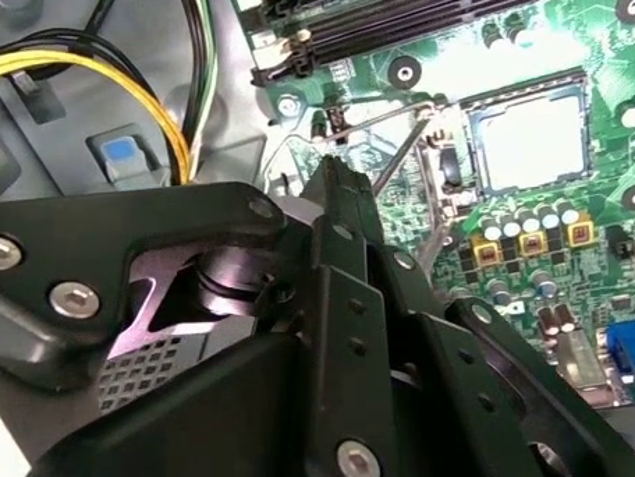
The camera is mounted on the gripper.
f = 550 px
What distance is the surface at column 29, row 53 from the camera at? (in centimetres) Relative to the camera, the surface at column 29, row 53 sits at a depth of 13.9 cm.
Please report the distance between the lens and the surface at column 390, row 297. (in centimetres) Along the camera's viewing axis, the surface at column 390, row 297 is 11.4 cm out.
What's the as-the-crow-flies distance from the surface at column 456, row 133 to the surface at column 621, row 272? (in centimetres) Measured point to point, the surface at column 456, row 133 and the surface at column 621, row 272 are 10.2 cm apart.
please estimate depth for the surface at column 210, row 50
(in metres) Measured from the camera, the surface at column 210, row 50 is 0.187 m away.
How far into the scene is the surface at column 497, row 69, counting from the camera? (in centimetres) Relative to the camera, the surface at column 497, row 69 sits at a depth of 19.2 cm.
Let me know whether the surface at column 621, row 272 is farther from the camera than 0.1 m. Yes
